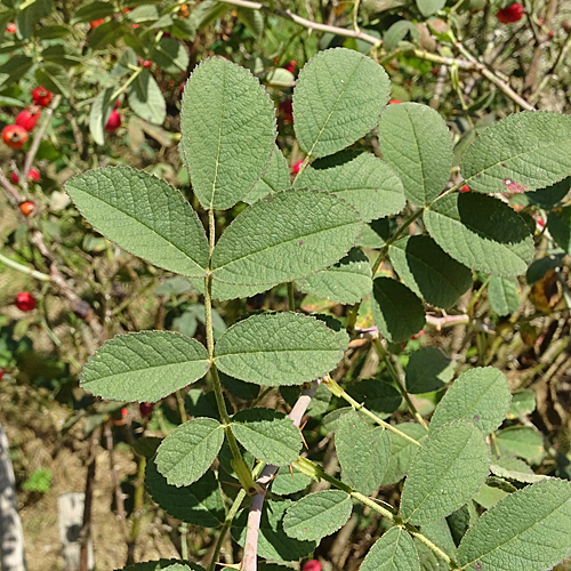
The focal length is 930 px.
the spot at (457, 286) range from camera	27.0 centimeters
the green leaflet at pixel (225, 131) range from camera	21.7 centimeters
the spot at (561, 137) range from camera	24.7 centimeters
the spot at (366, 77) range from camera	24.9 centimeters
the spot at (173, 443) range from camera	21.8 centimeters
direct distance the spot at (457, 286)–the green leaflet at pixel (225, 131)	9.1 centimeters
